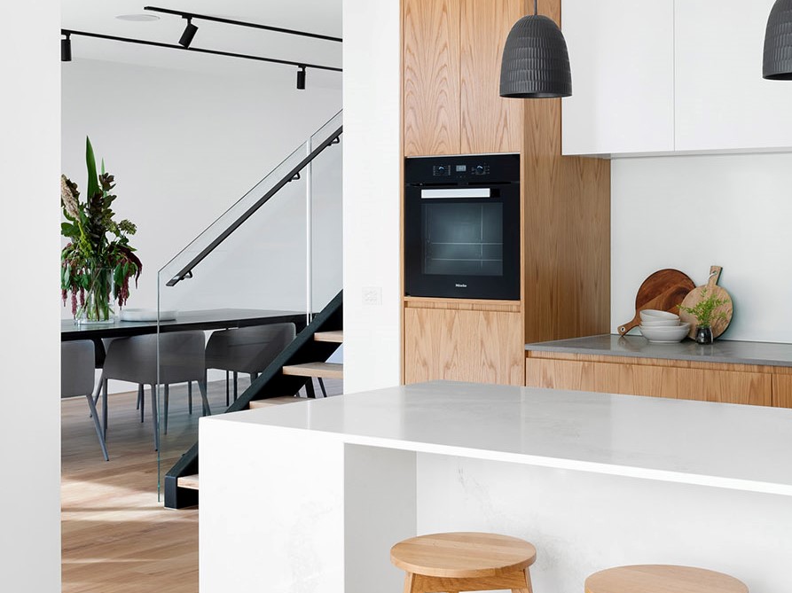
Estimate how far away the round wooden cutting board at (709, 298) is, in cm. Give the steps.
Opposite edges: (713, 265), (713, 340)
Real size ~ 30.2 cm
Size in the image = 340 - 265 = 75 px
Focal length ~ 1200 px
Depth = focal length * real size / size in the image = 1200 * 30.2 / 75 = 483.2 cm
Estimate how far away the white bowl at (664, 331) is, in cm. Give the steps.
Opposite edges: (639, 328), (690, 328)
Real size ~ 20.1 cm
Size in the image = 690 - 639 = 51 px
Depth = focal length * real size / size in the image = 1200 * 20.1 / 51 = 472.9 cm
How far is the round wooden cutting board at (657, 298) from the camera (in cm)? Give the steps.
Opposite edges: (667, 268), (623, 336)
Real size ~ 33.6 cm
Size in the image = sqrt((667 - 623)**2 + (336 - 268)**2) = 81 px
Depth = focal length * real size / size in the image = 1200 * 33.6 / 81 = 497.8 cm
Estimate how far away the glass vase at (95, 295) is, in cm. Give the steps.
Opposite edges: (94, 268), (94, 322)
Real size ~ 33.4 cm
Size in the image = 322 - 268 = 54 px
Depth = focal length * real size / size in the image = 1200 * 33.4 / 54 = 742.2 cm
